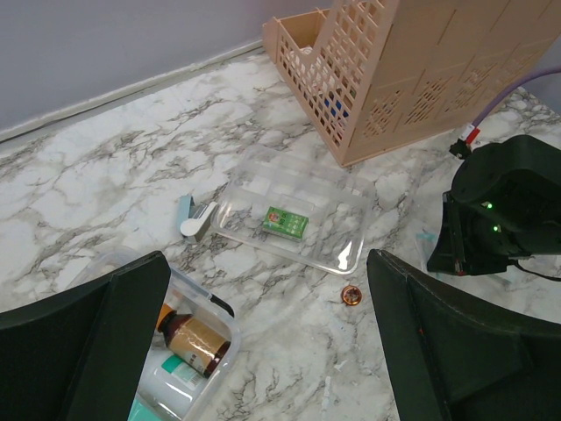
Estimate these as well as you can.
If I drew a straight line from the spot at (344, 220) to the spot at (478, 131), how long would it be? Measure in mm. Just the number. 203
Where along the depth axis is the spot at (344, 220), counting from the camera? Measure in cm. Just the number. 50.2
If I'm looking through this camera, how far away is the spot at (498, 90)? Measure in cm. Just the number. 55.7
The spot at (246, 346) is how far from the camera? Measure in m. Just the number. 0.413
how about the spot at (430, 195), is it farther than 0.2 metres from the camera yes
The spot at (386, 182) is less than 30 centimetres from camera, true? no
